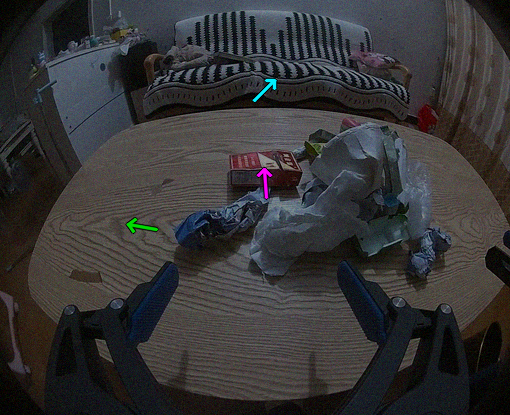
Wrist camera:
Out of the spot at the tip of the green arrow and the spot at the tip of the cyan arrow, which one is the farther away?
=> The spot at the tip of the cyan arrow is more distant.
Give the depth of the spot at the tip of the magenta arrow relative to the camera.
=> It's roughly 0.237m from the lens.
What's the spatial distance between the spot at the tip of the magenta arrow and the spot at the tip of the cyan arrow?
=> Somewhere around 0.832m.
